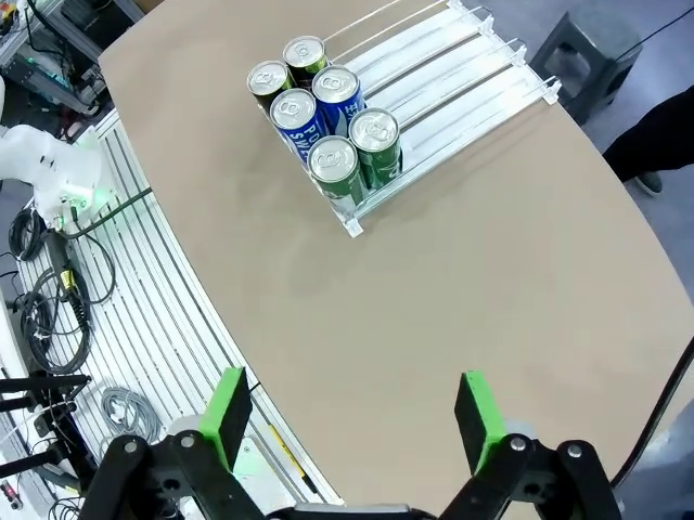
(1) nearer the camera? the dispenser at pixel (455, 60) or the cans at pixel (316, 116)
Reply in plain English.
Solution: Of the two, the dispenser at pixel (455, 60) and the cans at pixel (316, 116), the one nearest the camera is the cans.
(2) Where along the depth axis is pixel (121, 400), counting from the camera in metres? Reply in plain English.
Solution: The distance between the camera and pixel (121, 400) comes out to 0.682 m.
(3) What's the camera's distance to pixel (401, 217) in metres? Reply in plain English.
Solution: Pixel (401, 217) has a depth from the camera of 0.509 m.
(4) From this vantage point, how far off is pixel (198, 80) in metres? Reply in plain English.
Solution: Pixel (198, 80) is at a depth of 0.589 m.
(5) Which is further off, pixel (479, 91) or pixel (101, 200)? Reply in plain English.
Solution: Comparing pixel (101, 200) and pixel (479, 91), the more distant object is pixel (101, 200).
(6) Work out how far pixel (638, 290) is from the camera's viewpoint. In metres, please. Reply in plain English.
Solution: From the viewpoint of this photo, pixel (638, 290) is 0.445 m away.
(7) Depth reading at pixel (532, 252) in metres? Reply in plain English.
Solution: The distance between the camera and pixel (532, 252) comes out to 0.476 m.
